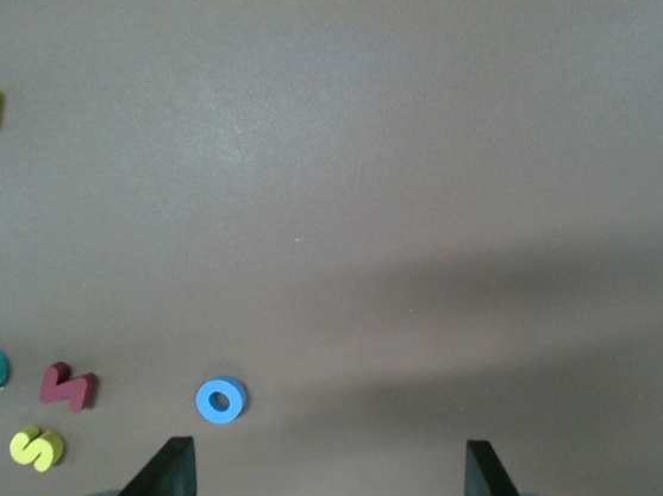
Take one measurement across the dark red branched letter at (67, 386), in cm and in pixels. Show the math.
Real size ≈ 2.7 cm
Edges: (43, 379), (93, 394)
Size in pixels = √((93 − 43)² + (394 − 379)²) = 52 px
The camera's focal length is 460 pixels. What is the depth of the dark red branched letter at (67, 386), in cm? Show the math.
Depth = focal length × real size ÷ size in pixels = 460 × 2.7 ÷ 52 = 23.9 cm
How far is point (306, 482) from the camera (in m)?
0.258
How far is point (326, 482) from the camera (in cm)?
25.8
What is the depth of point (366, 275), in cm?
23.6
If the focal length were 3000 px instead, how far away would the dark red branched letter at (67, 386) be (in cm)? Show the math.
Depth = focal length × real size ÷ size in pixels = 3000 × 2.7 ÷ 52 = 155.8 cm
